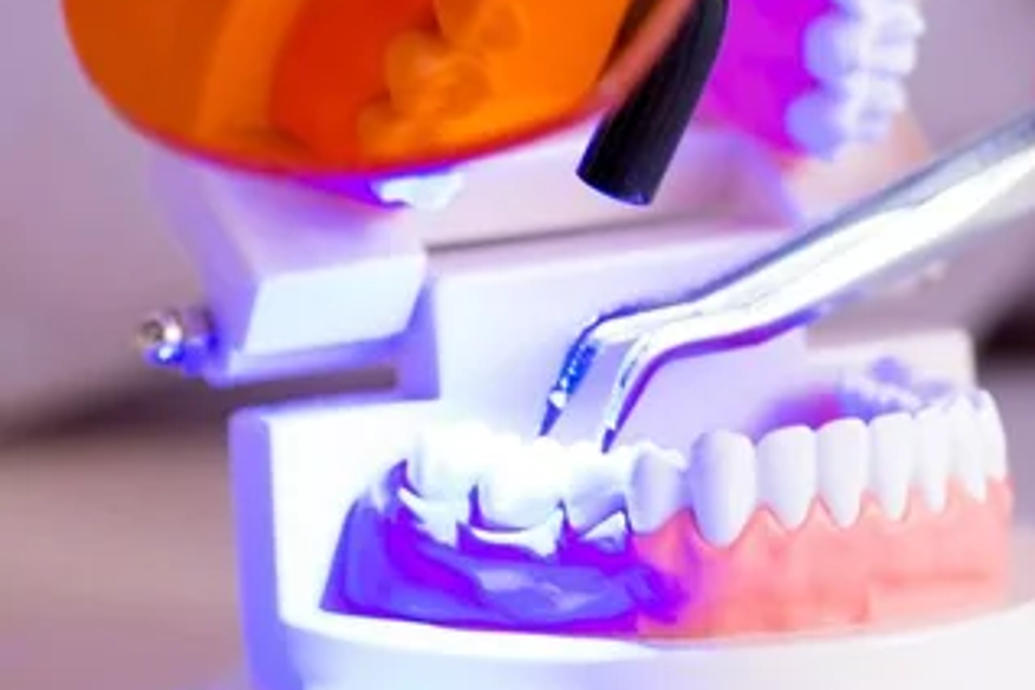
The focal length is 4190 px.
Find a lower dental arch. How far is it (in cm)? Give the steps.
Location: (701, 525)
Edges: (343, 558), (1007, 493)
Apparent size = sqrt((1007 - 343)^2 + (558 - 493)^2) = 667 px
Actual size ≈ 6.2 cm
Distance = focal length * actual size / apparent size = 4190 * 6.2 / 667 = 38.9 cm
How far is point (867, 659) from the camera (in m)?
0.377
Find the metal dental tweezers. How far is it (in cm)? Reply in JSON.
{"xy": [873, 239], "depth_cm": 41.0}
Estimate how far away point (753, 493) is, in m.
0.384
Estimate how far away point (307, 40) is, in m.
0.374
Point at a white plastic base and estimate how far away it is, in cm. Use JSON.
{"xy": [707, 675], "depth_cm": 37.4}
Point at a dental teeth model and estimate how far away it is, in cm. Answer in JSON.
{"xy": [483, 248], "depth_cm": 41.3}
